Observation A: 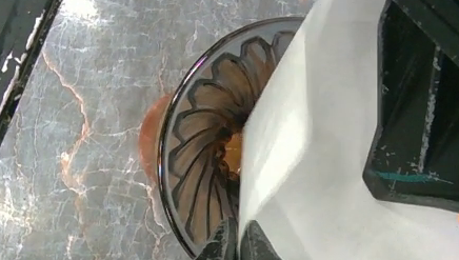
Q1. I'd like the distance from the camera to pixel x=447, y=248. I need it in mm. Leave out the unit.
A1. 166

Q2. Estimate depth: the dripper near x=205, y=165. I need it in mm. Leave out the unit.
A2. 182

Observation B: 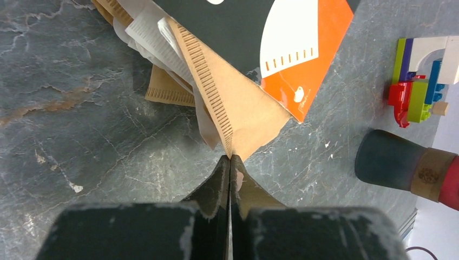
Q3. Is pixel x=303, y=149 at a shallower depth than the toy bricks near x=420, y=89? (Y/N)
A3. Y

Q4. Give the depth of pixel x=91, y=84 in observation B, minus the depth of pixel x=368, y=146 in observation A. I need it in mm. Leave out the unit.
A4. -37

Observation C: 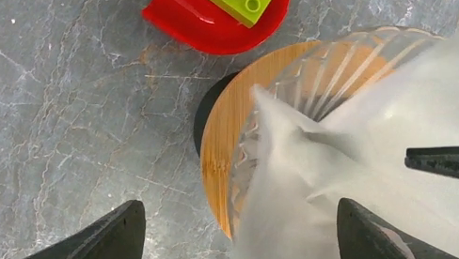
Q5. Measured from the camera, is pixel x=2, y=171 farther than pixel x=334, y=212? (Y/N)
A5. Y

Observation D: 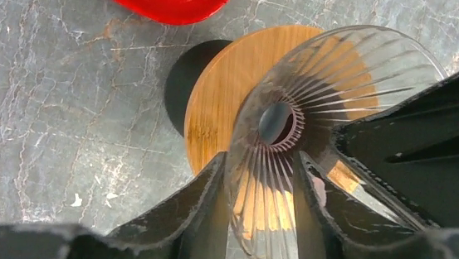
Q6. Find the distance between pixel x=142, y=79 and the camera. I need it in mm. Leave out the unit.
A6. 287

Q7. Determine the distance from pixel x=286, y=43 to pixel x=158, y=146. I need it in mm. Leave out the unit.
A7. 175

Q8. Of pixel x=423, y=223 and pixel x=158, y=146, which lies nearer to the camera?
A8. pixel x=423, y=223

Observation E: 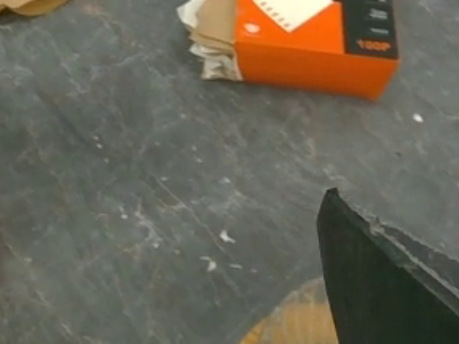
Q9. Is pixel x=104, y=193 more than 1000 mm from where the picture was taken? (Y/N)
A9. N

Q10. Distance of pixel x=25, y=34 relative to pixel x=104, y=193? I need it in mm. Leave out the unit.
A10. 159

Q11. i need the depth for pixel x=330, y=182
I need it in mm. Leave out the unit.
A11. 549

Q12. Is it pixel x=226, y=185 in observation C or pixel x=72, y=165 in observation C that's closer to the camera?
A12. pixel x=226, y=185 in observation C

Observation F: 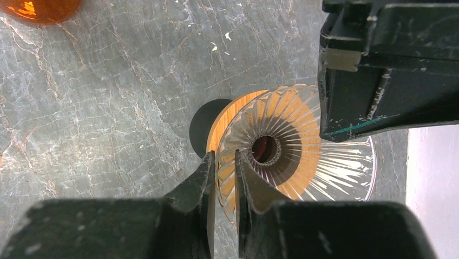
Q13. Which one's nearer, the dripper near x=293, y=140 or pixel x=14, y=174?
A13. dripper near x=293, y=140

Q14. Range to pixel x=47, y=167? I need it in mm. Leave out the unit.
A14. 265

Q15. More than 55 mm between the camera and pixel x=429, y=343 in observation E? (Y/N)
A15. Y

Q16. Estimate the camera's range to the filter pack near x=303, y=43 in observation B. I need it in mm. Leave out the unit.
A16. 142

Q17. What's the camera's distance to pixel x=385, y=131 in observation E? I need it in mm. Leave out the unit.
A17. 581

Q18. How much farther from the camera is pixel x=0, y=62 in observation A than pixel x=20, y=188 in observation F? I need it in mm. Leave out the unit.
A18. 66

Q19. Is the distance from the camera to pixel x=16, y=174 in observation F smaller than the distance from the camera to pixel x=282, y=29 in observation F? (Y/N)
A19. Y

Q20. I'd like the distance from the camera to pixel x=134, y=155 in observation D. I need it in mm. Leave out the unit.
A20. 299

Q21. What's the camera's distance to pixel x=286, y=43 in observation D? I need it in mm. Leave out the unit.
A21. 157

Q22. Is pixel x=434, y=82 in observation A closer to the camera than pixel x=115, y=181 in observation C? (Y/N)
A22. Y

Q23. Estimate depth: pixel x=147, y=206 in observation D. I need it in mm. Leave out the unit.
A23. 311

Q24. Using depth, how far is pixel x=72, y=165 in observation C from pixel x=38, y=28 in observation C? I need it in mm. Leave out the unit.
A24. 96

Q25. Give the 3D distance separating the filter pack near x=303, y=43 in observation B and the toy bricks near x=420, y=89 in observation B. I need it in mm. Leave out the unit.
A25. 320

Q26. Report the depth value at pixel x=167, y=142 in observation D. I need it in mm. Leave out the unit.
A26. 303

